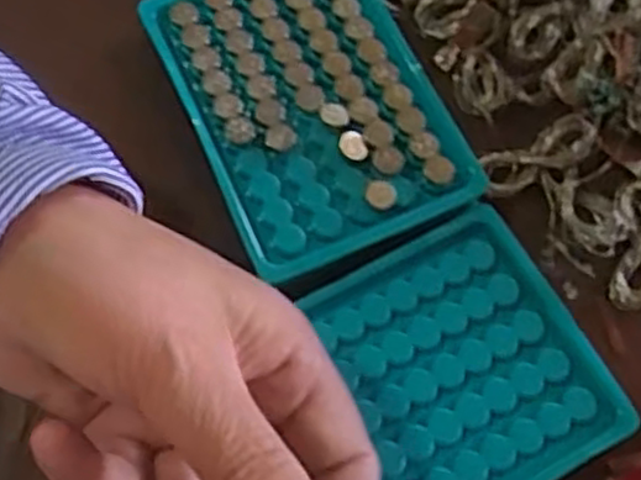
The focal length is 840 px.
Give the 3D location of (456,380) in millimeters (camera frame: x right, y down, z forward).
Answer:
(48, 50, 310)

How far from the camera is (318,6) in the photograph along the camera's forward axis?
0.345 metres

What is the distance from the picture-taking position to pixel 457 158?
12.93 inches

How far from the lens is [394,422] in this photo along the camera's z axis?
30.3 centimetres

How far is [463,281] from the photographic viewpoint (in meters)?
0.324

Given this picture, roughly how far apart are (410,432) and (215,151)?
0.416 feet

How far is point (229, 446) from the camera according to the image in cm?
20.7

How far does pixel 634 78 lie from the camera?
333mm

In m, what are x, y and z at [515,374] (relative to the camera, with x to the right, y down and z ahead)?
(0.069, 0.047, 0.312)

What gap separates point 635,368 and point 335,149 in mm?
138

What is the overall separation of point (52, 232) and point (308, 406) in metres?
0.086

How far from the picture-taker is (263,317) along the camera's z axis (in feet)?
0.777

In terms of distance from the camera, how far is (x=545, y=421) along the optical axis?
12.03 inches

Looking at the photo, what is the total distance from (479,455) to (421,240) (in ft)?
0.259

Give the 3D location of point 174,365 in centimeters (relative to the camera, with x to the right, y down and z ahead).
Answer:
(-3.6, 3.0, 20.7)

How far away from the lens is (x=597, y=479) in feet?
1.018
